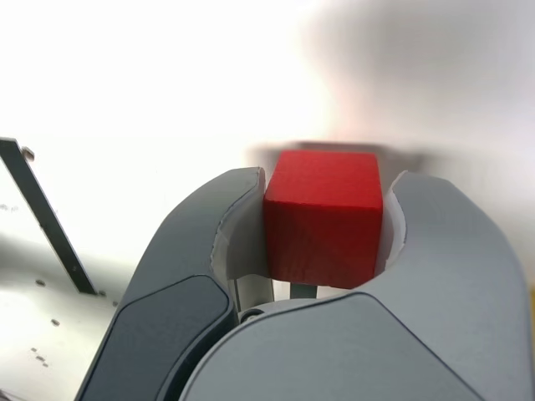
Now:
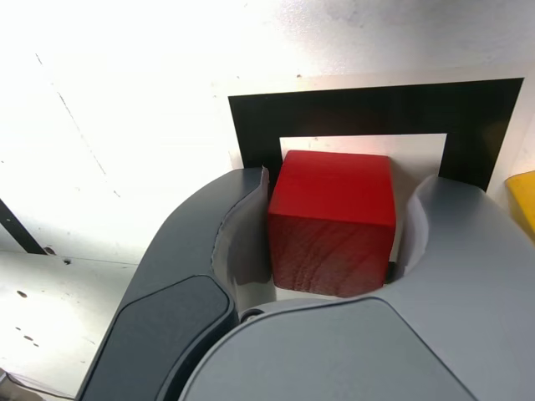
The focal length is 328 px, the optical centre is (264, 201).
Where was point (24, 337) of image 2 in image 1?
[36, 357]
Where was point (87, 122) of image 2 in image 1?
hidden
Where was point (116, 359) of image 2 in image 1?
on the gripper
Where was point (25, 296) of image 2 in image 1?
[57, 324]
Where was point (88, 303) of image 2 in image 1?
hidden
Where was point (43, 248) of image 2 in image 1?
[96, 291]
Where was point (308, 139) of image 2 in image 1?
hidden
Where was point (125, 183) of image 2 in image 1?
hidden
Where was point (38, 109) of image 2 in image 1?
[140, 205]
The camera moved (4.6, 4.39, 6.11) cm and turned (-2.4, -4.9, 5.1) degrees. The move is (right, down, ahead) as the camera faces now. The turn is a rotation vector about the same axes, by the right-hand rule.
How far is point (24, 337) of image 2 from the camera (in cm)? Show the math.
Same point in image 1: (36, 357)
Lens distortion: small
Corrected for the turn = (36, 357) rotated by (2.4, 4.9, -5.1) degrees = (92, 350)
Disparity in x = 92 - 24 = 68 px
Pixels from centre = 92 - 264 = -172 px
Depth = (focal length * move right - pixels from centre * move ahead) / disparity = (328 * 4.6 - (-172) * 6.11) / 68 = (1508.8 - (-1050.92)) / 68 = 2559.72 / 68 = 37.6 cm
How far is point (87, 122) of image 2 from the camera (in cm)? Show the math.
Same point in image 1: hidden, so can't triangulate
Estimated depth ≈ 15.0 cm
